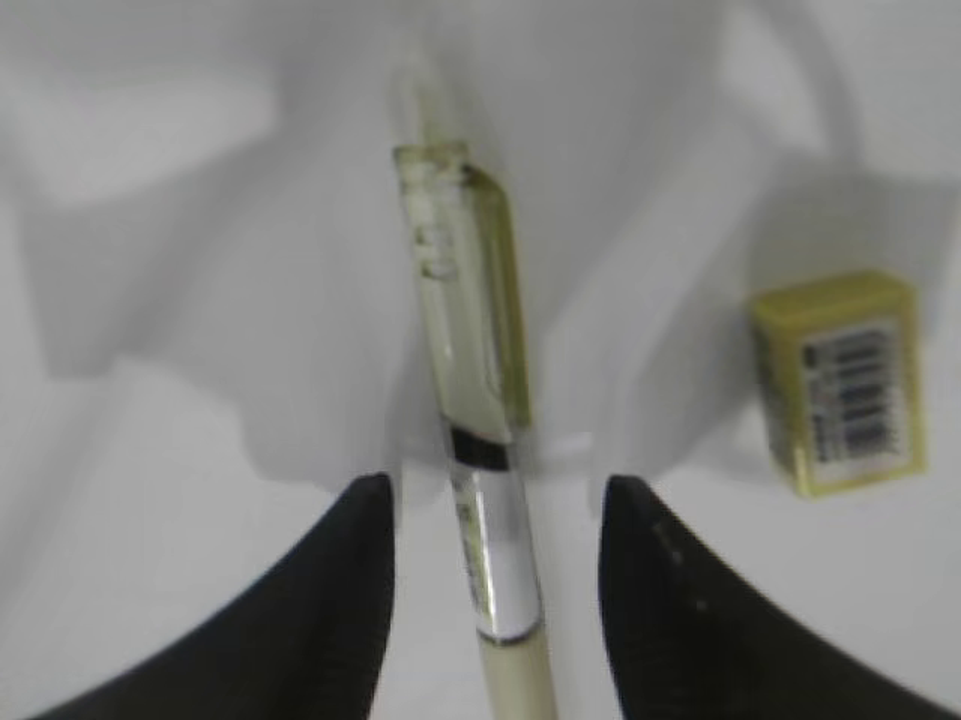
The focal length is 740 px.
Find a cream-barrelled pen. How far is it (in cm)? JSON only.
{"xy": [458, 216], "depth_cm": 11.1}
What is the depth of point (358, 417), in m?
0.122
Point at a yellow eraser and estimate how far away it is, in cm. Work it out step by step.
Position in the image: (835, 338)
Endpoints: (829, 279), (855, 484)
Span in pixels = √((855 − 829)² + (484 − 279)²) = 207 px
Real span ≈ 3.3 cm
Distance from the camera = focal length × real span / span in pixels = 740 × 3.3 / 207 = 11.8 cm
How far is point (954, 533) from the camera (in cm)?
13.4
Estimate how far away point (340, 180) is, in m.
0.110
